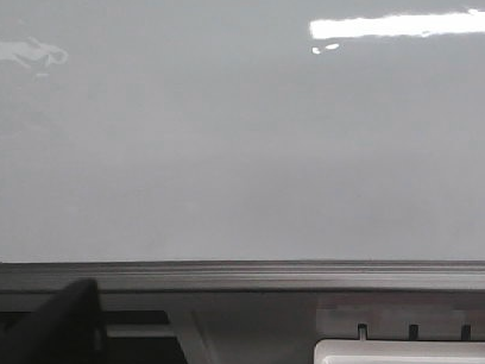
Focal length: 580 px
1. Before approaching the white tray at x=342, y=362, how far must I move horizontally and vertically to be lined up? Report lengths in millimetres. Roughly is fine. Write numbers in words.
thirty-six millimetres right / two hundred forty-three millimetres down
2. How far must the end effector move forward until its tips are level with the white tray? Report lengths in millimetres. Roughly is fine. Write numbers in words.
two hundred seventy-five millimetres
